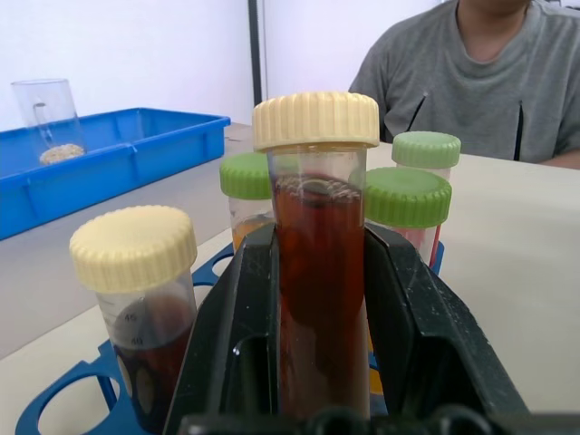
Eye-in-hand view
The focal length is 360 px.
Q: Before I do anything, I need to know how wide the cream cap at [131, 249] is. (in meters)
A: Probably around 0.032 m.
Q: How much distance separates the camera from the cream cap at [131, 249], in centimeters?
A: The camera is 9.3 cm from the cream cap at [131, 249].
